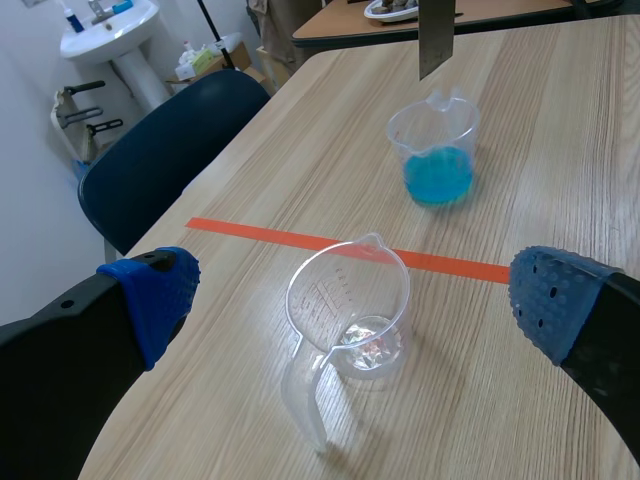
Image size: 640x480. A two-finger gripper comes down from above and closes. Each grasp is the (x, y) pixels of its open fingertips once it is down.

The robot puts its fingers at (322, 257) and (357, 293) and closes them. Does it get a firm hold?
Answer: Yes

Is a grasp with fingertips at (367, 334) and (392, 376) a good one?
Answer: Yes

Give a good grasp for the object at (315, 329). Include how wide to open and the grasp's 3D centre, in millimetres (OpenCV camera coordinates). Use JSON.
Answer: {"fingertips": [[346, 342], [387, 377]], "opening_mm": 42, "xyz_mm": [31, 79, 279]}

